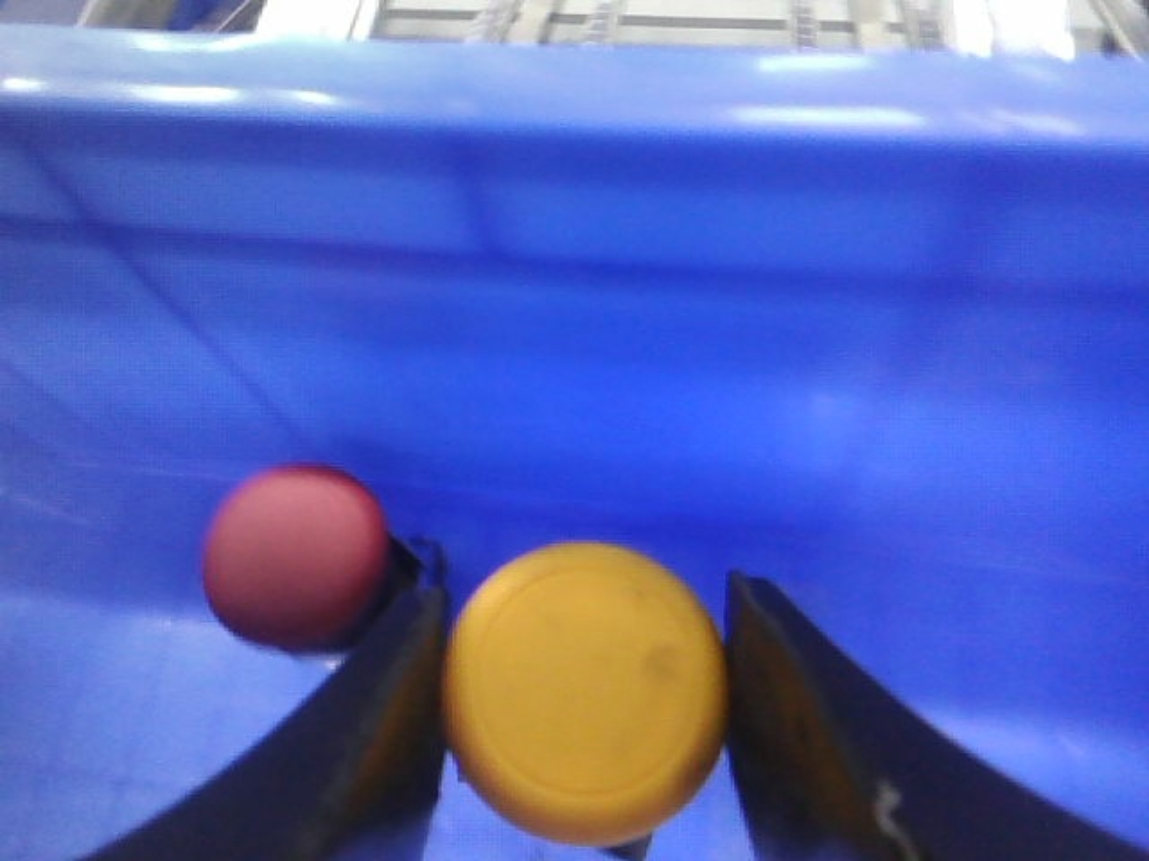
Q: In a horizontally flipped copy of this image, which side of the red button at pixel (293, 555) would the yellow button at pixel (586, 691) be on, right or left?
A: left
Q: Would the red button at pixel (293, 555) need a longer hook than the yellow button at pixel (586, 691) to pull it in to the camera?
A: yes
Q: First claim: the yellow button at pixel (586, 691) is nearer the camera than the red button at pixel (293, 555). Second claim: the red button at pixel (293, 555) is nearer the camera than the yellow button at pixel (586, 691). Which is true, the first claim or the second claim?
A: the first claim
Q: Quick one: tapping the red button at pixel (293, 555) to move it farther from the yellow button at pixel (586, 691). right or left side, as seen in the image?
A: right
